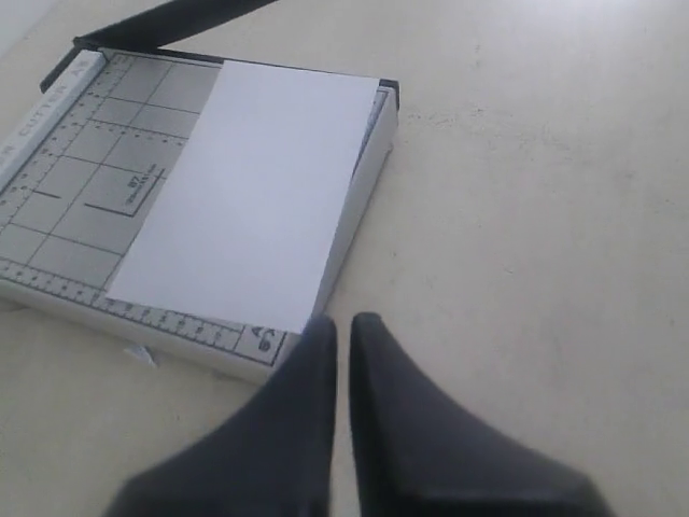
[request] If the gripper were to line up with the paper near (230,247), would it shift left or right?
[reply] left
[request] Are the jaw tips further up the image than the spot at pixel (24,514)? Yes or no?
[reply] yes
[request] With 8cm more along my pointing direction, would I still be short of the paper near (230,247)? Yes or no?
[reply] yes
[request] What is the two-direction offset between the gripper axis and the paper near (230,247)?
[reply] left by 5.8cm and down by 2.9cm
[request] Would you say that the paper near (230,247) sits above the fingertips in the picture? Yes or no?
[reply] yes
